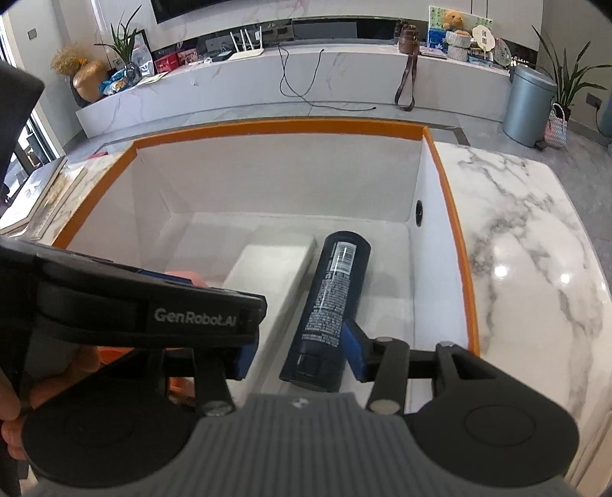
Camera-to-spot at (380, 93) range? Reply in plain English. It's about 131.7 centimetres away.
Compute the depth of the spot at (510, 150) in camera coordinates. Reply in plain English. About 104.7 centimetres.
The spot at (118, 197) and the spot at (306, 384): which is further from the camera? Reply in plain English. The spot at (118, 197), it's more distant.
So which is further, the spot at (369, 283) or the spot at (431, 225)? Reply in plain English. the spot at (369, 283)
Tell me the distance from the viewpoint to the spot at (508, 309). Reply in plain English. Close to 21.7 centimetres.
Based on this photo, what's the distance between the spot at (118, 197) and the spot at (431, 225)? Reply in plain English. Just about 29.0 centimetres.
